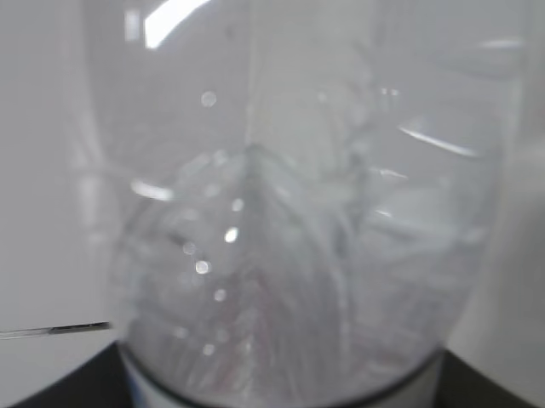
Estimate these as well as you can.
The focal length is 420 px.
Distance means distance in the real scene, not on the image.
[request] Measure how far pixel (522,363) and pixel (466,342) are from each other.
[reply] I get 4.0 centimeters.
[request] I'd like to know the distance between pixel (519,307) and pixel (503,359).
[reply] About 2.9 centimeters apart.
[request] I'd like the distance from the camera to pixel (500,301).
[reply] Depth: 19.8 centimeters.
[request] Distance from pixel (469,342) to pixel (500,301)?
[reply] My estimate is 3.6 centimeters.
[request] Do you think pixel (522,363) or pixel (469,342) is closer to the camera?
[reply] It's pixel (522,363).
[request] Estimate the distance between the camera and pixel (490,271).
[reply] 20.4 centimeters from the camera.
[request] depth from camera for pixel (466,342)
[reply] Roughly 22.3 centimeters.
